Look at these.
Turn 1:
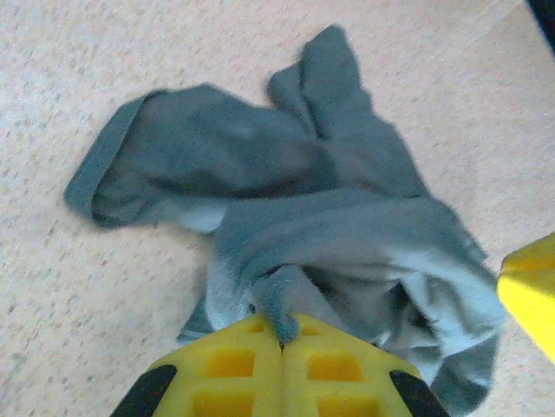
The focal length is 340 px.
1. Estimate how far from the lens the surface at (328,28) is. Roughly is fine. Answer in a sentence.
In this image, the depth of the surface at (328,28) is roughly 0.37 m.
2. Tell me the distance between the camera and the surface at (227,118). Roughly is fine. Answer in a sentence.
In this image, the depth of the surface at (227,118) is roughly 0.25 m.
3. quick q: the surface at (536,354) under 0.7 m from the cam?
yes
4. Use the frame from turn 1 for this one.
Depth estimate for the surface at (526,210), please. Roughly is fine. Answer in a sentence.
From the lens, the surface at (526,210) is about 0.42 m away.
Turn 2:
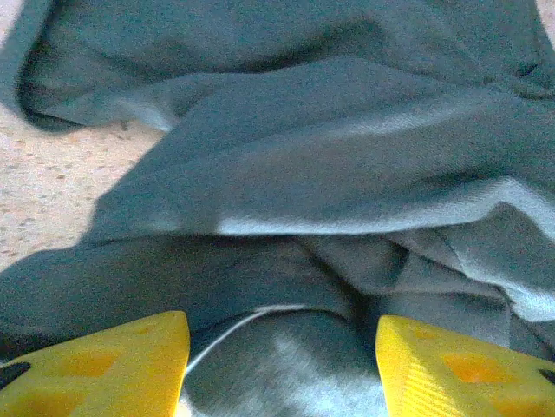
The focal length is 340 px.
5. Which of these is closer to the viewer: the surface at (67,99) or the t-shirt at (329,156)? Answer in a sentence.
Measured from the camera, the closer of the surface at (67,99) and the t-shirt at (329,156) is the t-shirt at (329,156).
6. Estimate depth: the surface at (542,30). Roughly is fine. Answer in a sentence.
Measured from the camera, the surface at (542,30) is 0.22 m away.
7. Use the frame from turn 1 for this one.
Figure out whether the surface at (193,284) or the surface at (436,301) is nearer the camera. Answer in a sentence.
Between the surface at (193,284) and the surface at (436,301), the nearer to the camera turns out to be the surface at (436,301).
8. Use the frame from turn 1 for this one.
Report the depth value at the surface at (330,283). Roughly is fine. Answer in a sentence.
From the look of it, the surface at (330,283) is 0.14 m from the camera.
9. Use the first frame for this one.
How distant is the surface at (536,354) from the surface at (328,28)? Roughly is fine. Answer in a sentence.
The surface at (536,354) lies at a distance from the surface at (328,28) of about 0.41 m.
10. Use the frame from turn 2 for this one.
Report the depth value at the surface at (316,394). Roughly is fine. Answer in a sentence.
From where the picture was taken, the surface at (316,394) is about 0.10 m away.
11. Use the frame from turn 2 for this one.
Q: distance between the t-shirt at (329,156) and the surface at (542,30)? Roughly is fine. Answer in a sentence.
The direct distance between the t-shirt at (329,156) and the surface at (542,30) works out to 0.21 m.
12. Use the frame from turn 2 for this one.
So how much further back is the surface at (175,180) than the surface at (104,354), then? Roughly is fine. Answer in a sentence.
From the camera, the surface at (175,180) is more distant than the surface at (104,354) by 0.03 m.
